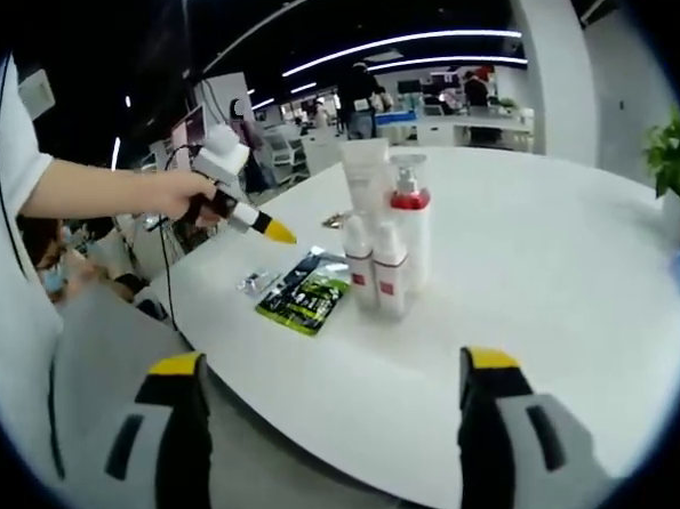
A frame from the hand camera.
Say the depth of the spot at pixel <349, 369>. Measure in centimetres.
22.4
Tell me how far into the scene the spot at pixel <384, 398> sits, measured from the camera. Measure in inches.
7.4
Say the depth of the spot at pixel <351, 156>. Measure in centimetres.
24.2
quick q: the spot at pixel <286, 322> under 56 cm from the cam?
yes
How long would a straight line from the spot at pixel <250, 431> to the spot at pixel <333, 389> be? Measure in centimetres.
10.2
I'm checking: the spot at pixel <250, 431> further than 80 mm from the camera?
yes
